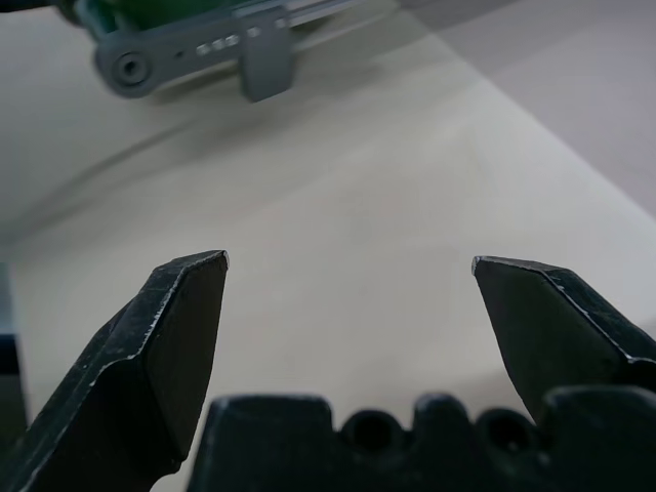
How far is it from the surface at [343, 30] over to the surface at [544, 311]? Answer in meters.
0.332 m.
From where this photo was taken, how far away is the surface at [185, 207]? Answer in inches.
9.1 in.
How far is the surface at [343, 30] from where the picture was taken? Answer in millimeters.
342 mm.
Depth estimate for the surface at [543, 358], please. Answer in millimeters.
75 mm.
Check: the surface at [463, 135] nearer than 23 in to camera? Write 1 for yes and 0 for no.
1
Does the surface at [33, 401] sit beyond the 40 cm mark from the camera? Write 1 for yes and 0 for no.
0
